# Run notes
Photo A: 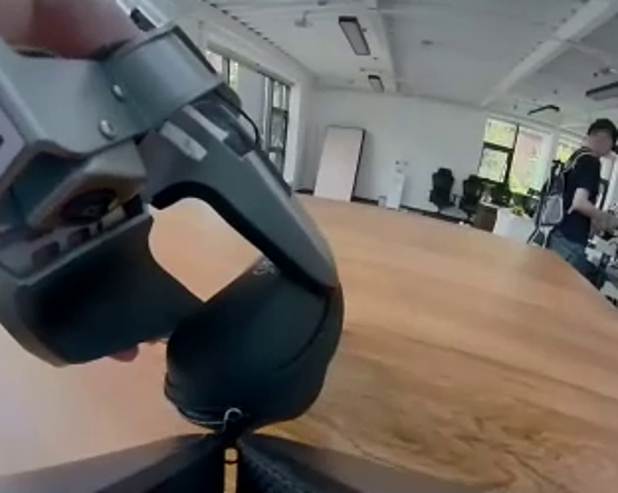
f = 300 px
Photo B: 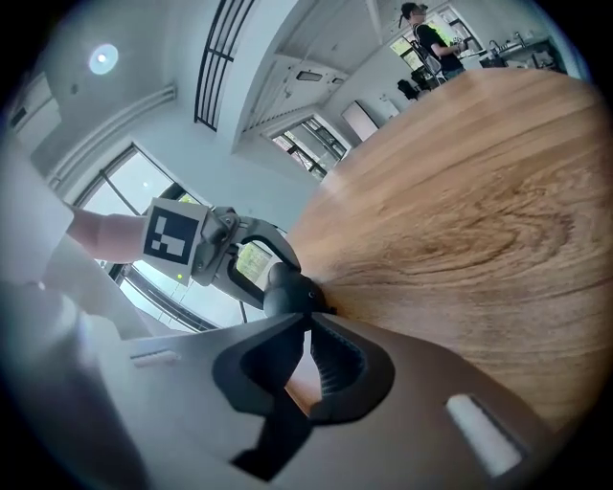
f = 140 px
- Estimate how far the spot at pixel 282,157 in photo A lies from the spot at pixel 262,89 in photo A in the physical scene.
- 118 centimeters
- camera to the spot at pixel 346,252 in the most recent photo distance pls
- 23 centimeters
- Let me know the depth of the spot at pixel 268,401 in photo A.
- 12 centimeters
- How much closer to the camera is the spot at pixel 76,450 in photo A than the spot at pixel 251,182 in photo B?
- 232 centimeters
